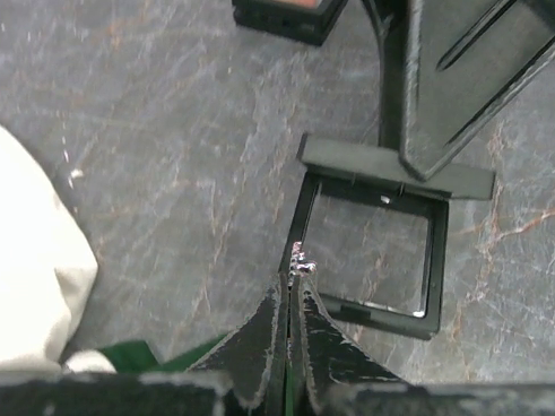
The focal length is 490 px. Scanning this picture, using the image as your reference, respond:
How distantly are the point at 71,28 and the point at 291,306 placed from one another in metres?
0.346

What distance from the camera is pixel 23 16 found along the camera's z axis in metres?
0.392

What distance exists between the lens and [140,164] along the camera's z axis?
310 millimetres

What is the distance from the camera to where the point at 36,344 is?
0.206 meters

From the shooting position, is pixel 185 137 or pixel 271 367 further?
pixel 185 137

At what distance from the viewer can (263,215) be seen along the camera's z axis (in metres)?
0.283

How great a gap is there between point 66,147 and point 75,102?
0.038 m

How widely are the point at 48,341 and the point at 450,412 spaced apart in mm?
214

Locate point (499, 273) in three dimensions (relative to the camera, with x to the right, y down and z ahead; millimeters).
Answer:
(117, 34, 251)

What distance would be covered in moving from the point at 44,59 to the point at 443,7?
30.5 cm

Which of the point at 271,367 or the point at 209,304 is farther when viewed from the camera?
the point at 209,304

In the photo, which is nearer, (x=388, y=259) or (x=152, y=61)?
(x=388, y=259)

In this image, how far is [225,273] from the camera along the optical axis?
10.52 inches

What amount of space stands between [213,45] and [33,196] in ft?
0.545

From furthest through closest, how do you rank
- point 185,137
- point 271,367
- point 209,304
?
point 185,137, point 209,304, point 271,367

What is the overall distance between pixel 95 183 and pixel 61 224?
0.046 m

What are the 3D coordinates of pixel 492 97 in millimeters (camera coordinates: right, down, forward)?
(71, -36, 160)

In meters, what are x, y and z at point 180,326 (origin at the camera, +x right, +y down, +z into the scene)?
(-0.050, 0.062, 0.255)

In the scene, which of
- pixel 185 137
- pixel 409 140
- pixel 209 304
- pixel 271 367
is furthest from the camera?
pixel 185 137

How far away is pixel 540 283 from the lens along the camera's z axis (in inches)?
9.66

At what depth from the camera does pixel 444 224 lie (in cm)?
21.6

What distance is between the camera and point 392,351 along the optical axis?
0.237 m

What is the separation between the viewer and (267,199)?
288mm
